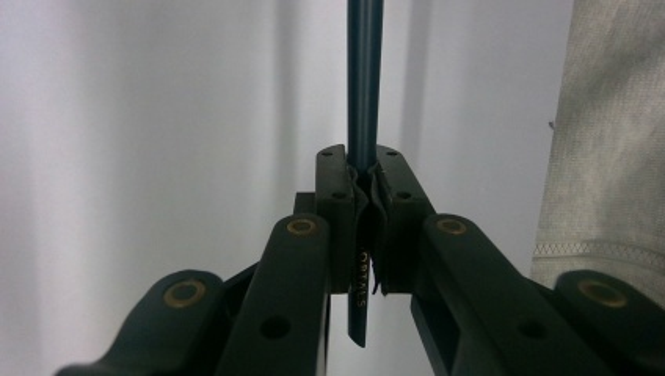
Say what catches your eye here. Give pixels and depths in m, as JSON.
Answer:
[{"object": "thin dark blue stick", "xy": [366, 79], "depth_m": 0.082}]

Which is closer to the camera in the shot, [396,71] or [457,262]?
[457,262]

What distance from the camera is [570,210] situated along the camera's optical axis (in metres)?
0.185

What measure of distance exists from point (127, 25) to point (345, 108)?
0.306ft

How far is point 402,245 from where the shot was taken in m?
0.083

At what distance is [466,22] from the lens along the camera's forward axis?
0.143 metres

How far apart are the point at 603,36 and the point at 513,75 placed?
72 millimetres

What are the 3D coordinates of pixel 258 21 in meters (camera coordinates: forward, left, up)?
(0.138, 0.030, 0.068)

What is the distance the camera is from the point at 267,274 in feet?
0.204

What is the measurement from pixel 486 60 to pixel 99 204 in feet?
0.579

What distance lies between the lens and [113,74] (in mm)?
137

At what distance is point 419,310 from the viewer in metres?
0.082

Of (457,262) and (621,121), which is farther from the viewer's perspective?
(621,121)

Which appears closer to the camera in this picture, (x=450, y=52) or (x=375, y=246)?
(x=375, y=246)

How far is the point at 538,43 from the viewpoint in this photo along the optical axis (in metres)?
0.146

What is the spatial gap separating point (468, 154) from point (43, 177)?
7.13 inches

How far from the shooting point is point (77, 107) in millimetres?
138

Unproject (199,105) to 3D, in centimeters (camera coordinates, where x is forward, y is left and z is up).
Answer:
(14.1, 5.5, 3.4)
